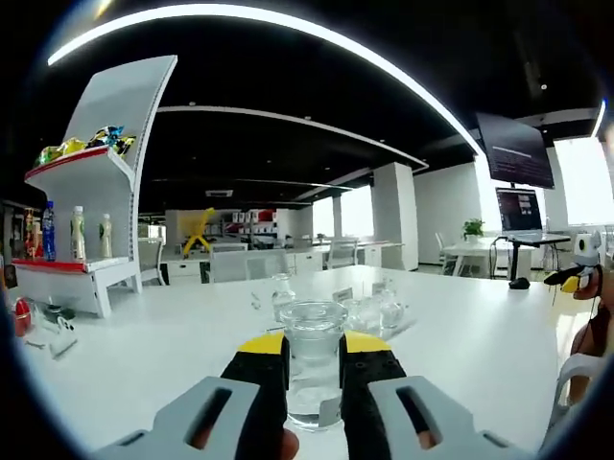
1. does the camera sit more than 300 centimeters from the spot at column 297, row 232
Yes or no?
yes
2. does the camera sit more than 1000 centimeters from the spot at column 258, row 181
Yes or no?
no
3. does the camera sit more than 290 centimeters from the spot at column 296, row 182
Yes or no?
yes
4. does the camera sit more than 100 centimeters from the spot at column 297, row 268
Yes or no?
yes
